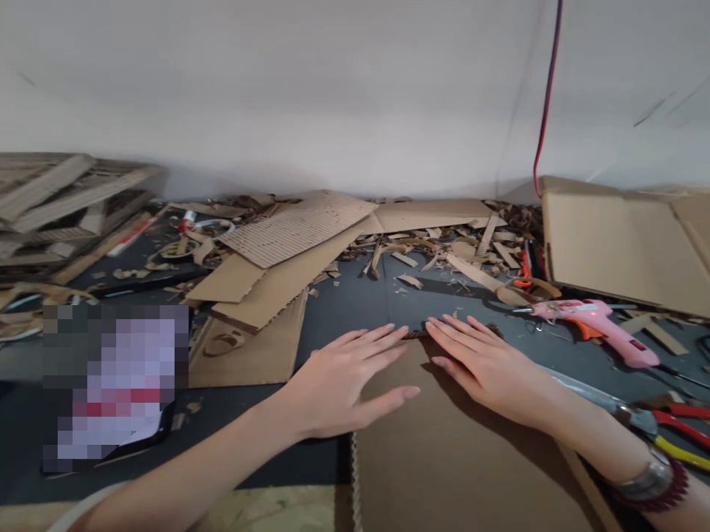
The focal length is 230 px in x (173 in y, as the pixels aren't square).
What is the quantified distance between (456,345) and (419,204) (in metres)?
0.40

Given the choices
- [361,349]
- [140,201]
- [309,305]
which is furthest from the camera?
[140,201]

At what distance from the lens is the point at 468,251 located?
39.0 cm

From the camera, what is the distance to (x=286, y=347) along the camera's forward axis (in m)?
0.28

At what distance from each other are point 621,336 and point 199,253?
1.944ft

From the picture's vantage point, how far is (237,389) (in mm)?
252

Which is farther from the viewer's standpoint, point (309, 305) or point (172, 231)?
point (172, 231)

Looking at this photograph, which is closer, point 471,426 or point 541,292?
point 471,426

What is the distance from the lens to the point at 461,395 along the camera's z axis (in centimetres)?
22.1

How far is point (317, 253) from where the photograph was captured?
0.37 meters

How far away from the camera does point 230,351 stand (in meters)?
0.28

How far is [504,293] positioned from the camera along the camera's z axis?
305 mm

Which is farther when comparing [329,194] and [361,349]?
[329,194]

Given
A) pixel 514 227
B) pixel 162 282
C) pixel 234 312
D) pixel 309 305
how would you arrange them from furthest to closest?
pixel 514 227 → pixel 162 282 → pixel 309 305 → pixel 234 312

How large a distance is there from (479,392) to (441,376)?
0.131ft

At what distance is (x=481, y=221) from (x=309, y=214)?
13.40 inches

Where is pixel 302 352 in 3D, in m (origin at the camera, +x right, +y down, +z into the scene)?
(-0.060, 0.134, 0.282)

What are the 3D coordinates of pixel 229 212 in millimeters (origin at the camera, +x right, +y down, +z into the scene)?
(-252, -145, 504)

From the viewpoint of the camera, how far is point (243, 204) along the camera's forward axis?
0.52m

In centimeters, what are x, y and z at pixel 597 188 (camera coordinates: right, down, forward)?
(48.1, -20.5, 41.4)

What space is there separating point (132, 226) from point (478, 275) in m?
0.62

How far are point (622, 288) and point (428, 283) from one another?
266 millimetres

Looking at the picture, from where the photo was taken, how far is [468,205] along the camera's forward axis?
49.7 centimetres
